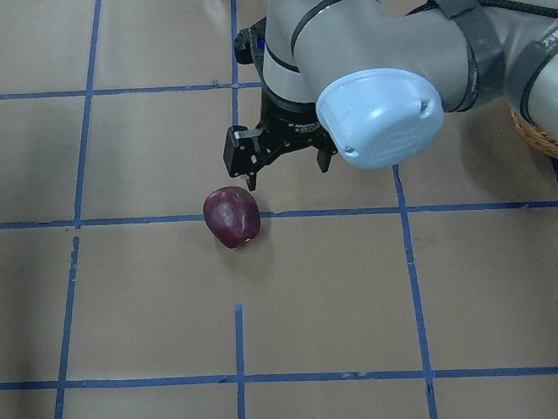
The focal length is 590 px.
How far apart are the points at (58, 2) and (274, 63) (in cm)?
71.7
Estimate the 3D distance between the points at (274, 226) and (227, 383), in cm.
23.6
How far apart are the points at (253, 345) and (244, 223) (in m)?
0.167
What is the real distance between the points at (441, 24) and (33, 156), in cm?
70.9
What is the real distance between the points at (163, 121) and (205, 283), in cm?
28.7
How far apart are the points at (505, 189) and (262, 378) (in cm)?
45.7
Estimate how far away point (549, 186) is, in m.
0.873
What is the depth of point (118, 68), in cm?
100.7
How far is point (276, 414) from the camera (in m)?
0.764
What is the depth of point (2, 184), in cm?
93.6
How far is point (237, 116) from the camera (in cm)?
95.5
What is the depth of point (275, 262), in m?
0.852
